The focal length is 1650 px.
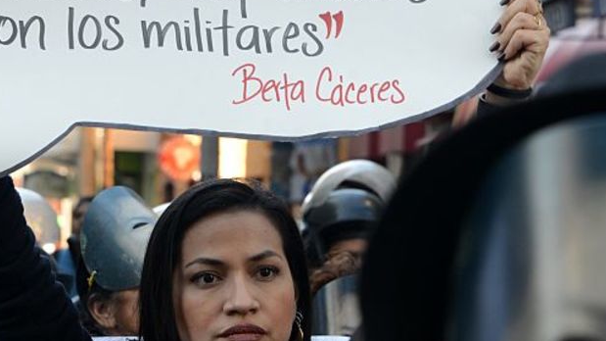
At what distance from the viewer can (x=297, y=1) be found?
323 cm

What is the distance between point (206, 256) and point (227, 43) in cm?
42

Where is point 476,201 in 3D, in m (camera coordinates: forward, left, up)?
(1.35, -0.14, -0.03)

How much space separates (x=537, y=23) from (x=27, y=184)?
13566mm

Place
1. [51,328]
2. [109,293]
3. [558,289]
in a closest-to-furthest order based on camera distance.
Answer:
1. [558,289]
2. [51,328]
3. [109,293]

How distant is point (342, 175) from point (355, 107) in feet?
13.2

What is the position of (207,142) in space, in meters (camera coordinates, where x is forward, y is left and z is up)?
(4.65, 0.27, 0.08)

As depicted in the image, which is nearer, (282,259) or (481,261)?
(481,261)

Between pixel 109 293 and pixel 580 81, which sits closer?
pixel 580 81

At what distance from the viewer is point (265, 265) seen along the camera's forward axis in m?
3.29

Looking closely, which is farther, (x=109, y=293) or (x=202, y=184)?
(x=109, y=293)

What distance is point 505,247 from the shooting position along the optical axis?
1289mm

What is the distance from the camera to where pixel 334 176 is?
7.19 metres

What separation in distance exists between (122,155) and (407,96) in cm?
2967

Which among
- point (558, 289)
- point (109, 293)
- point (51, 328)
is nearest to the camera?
point (558, 289)

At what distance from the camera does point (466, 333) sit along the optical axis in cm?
133

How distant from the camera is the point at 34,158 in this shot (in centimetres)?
299

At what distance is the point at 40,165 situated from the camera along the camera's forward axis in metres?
39.2

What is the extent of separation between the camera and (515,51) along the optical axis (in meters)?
2.98

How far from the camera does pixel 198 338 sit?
3186mm

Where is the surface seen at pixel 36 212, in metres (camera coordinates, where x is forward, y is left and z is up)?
(8.44, 1.37, -0.21)

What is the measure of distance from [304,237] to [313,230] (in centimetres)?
14

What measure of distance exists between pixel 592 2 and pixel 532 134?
1041cm
